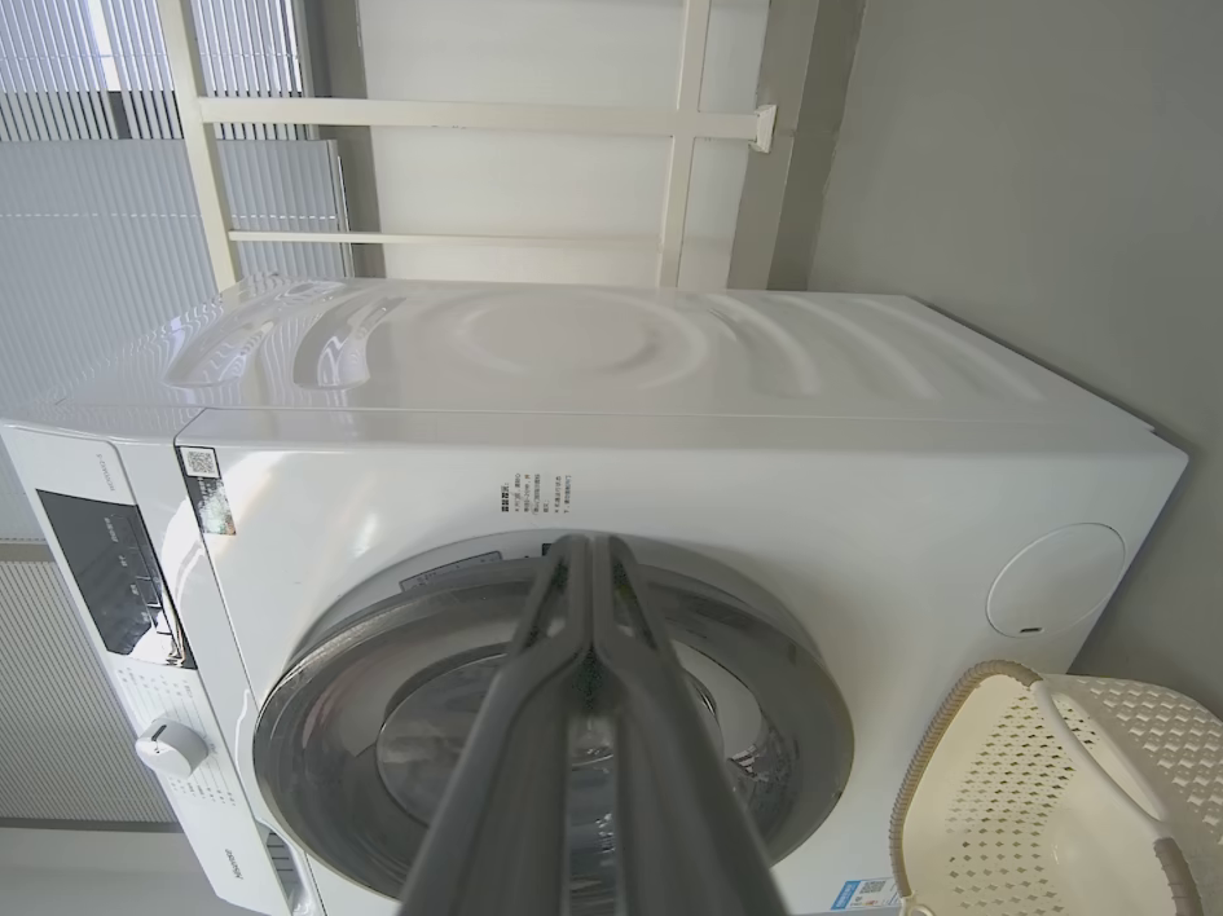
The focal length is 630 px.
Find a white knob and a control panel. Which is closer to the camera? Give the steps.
White knob: at (172, 748), depth ≈ 50.8 cm
Control panel: at (113, 572), depth ≈ 43.6 cm
Compare the depths: 43.6 < 50.8
Closer: control panel
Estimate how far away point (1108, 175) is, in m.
0.463
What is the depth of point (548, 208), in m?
1.075
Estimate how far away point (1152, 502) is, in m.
0.392
